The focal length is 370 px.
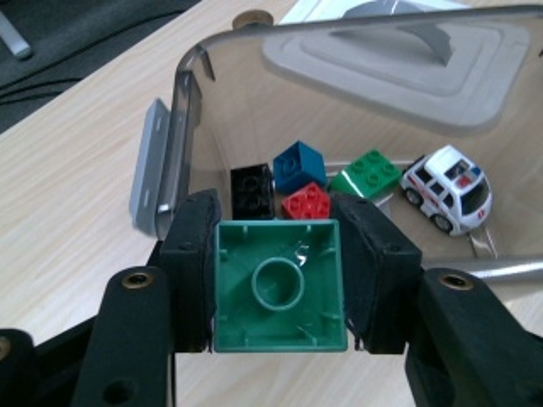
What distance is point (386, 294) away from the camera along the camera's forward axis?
78mm

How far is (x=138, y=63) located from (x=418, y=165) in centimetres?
32.1

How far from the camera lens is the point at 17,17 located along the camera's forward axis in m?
1.544

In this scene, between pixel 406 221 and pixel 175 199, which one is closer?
pixel 175 199

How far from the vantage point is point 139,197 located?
7.62 inches

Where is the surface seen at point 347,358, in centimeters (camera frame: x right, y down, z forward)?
(5.1, 10.6, 25.6)

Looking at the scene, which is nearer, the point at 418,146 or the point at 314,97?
the point at 418,146

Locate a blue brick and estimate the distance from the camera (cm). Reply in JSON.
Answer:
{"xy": [302, 165], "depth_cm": 29.1}

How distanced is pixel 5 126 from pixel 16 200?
1.176 metres

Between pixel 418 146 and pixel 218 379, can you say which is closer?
pixel 218 379

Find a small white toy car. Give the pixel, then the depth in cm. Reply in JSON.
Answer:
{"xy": [450, 189], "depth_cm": 26.9}

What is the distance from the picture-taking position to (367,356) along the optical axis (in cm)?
25.6

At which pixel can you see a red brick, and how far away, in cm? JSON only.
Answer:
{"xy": [306, 202], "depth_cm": 28.8}

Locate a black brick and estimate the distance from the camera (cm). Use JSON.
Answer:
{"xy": [253, 190], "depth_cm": 29.1}

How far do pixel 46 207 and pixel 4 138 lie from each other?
0.115 m

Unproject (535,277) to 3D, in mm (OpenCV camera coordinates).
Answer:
(100, 28, 148)

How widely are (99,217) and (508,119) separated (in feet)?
1.178

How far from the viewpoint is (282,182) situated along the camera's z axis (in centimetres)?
30.0

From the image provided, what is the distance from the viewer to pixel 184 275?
75 mm

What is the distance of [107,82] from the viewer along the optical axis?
1.314ft

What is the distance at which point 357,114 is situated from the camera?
1.178 feet

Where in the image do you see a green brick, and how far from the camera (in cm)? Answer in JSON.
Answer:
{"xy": [282, 285], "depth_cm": 9.3}
